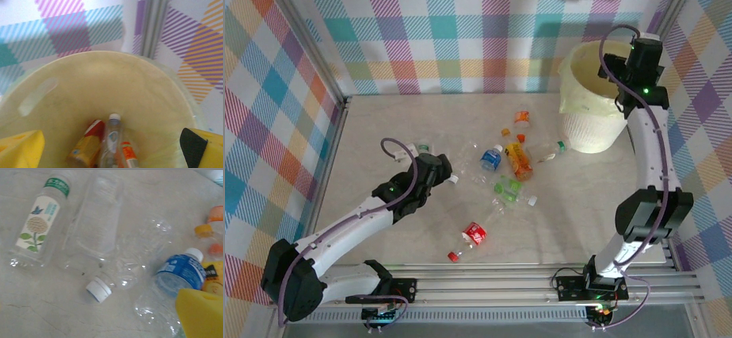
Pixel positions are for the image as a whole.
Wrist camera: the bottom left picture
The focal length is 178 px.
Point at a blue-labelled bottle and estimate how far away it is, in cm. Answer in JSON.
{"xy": [176, 274], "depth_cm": 26.0}
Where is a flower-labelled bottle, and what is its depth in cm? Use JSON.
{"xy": [41, 229], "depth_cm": 21.2}
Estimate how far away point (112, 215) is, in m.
0.228
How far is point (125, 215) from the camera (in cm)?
34.5
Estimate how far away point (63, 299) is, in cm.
24.5
